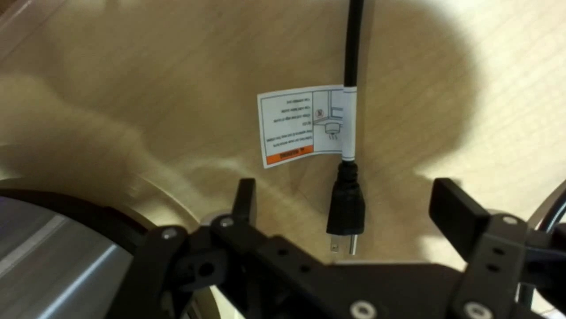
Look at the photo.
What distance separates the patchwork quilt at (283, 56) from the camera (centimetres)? No patchwork quilt in view.
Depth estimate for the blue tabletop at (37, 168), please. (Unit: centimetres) Not in this picture.
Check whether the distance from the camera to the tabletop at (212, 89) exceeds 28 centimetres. No.
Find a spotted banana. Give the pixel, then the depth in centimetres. Not in this picture.
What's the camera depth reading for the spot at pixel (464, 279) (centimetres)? Roughly 8.0 centimetres.
